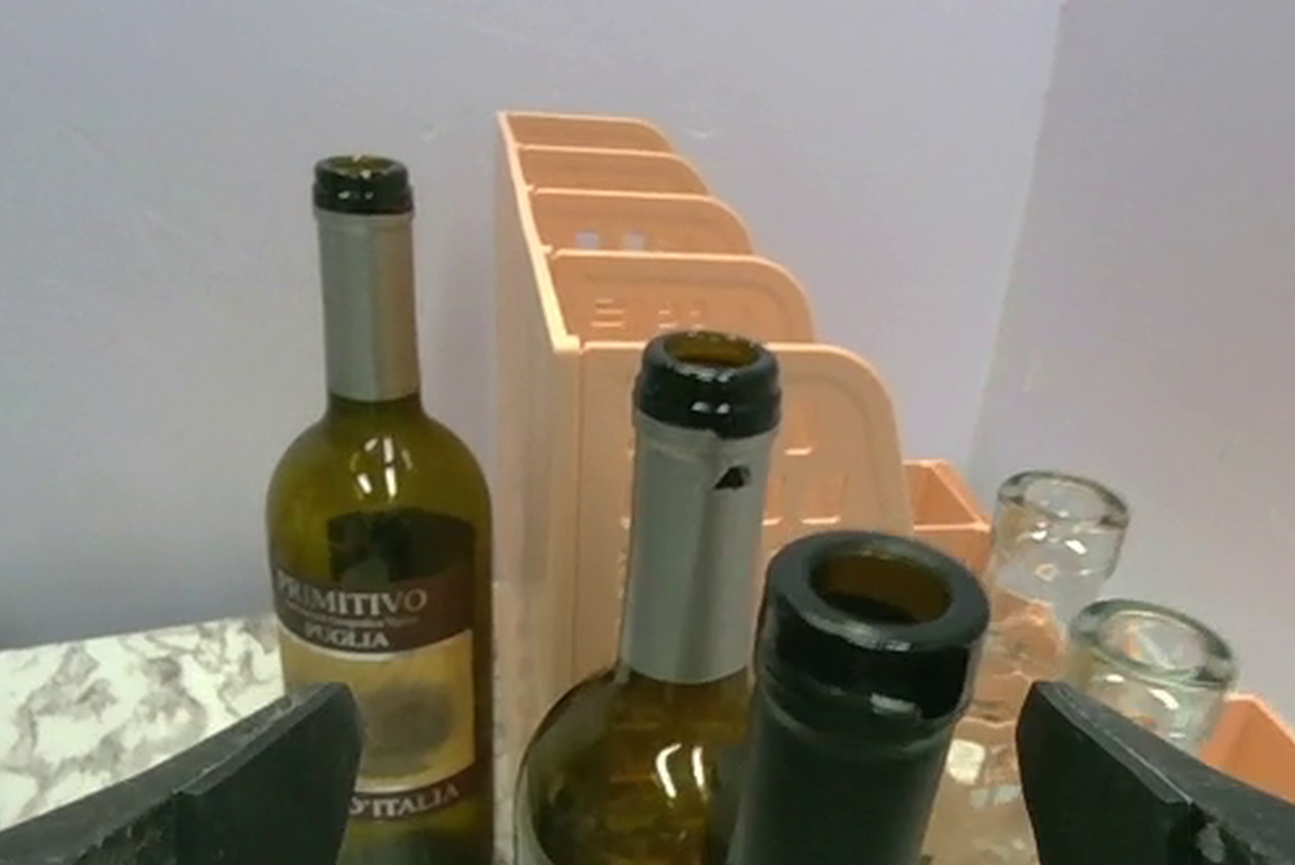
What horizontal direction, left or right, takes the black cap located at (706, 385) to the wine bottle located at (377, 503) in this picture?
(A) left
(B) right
(A)

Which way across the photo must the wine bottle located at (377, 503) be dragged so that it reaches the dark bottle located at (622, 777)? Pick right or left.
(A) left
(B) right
(B)

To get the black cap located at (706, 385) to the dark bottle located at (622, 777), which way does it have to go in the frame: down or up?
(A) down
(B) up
(A)

